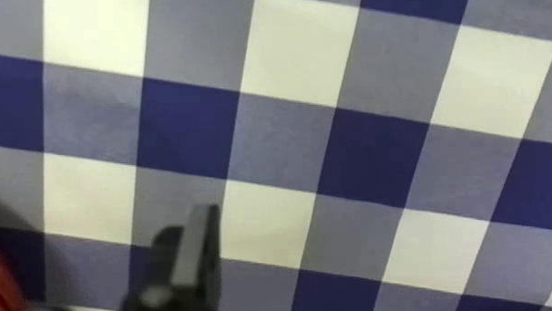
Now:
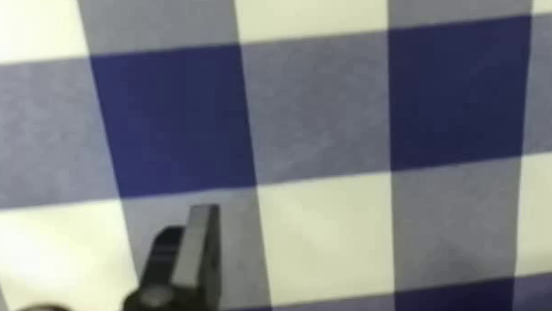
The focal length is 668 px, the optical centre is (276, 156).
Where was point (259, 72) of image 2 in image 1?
[429, 154]
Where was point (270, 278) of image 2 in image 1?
[383, 275]
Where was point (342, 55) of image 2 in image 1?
[483, 157]
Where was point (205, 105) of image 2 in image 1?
[389, 163]
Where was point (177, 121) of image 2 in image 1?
[368, 168]
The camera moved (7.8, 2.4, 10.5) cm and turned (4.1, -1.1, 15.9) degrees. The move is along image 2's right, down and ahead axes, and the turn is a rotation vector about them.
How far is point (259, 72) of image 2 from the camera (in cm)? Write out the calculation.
In image 1: (429, 154)
Lens distortion: small
Without the rotation = (429, 154) rotated by (-4.1, 1.1, -15.9) degrees = (443, 157)
Shift in x = 443 - 259 = 184 px
Pixels from centre = 443 - 276 = 167 px
Depth = (focal length * move right - pixels from centre * move ahead) / shift = (668 * 7.8 - 167 * 10.5) / 184 = (5210.4 - 1753.5) / 184 = 3456.9 / 184 = 18.8 cm
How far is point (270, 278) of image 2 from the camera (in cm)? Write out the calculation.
In image 1: (383, 275)
Lens distortion: small
Without the rotation = (383, 275) rotated by (-4.1, 1.1, -15.9) degrees = (433, 288)
Shift in x = 433 - 270 = 163 px
Pixels from centre = 433 - 276 = 157 px
Depth = (focal length * move right - pixels from centre * move ahead) / shift = (668 * 7.8 - 157 * 10.5) / 163 = (5210.4 - 1648.5) / 163 = 3561.9 / 163 = 21.9 cm
